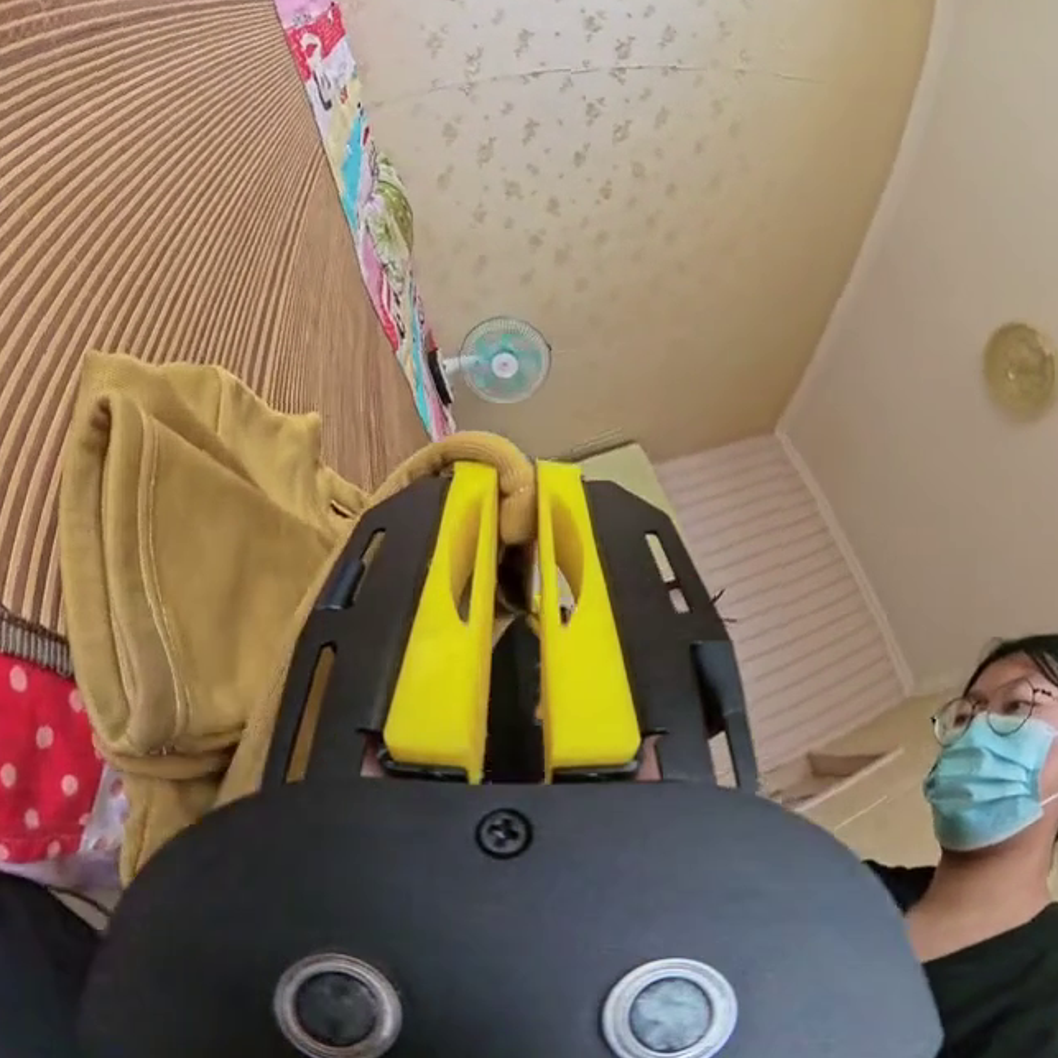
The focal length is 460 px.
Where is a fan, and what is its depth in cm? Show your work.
Pixel: (504, 359)
Endpoints: (464, 338), (542, 381)
Span in pixels = √((542 − 464)² + (381 − 338)²) = 89 px
True span ≈ 41.5 cm
Distance from the camera = focal length × true span / span in pixels = 460 × 41.5 / 89 = 214.5 cm
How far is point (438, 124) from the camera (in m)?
1.437
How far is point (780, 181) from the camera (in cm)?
193.6
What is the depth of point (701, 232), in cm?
214.0
